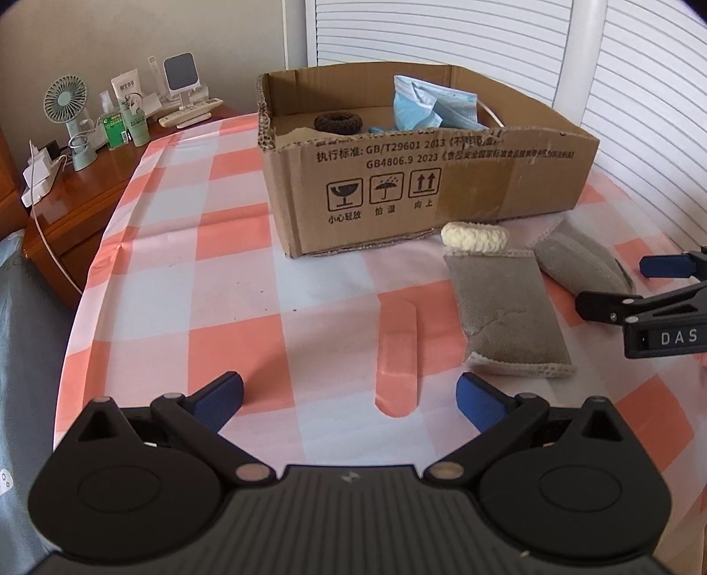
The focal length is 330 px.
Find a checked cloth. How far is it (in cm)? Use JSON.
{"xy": [230, 283], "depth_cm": 19.0}
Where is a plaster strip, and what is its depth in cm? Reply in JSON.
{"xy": [397, 358], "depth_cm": 15.8}
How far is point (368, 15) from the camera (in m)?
0.547
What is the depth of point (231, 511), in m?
0.045
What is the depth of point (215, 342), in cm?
16.5
